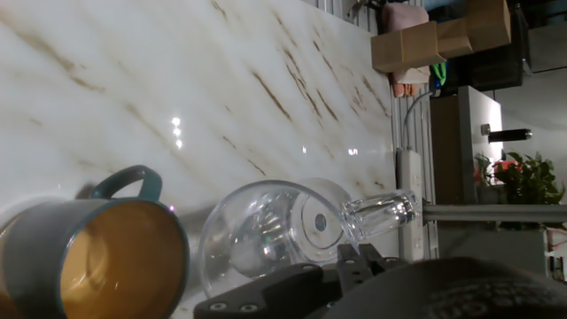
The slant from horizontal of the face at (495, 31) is 89 degrees.
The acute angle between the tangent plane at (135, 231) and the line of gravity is 0 degrees.
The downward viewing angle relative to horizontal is 37 degrees.
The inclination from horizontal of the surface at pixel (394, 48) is 88 degrees.
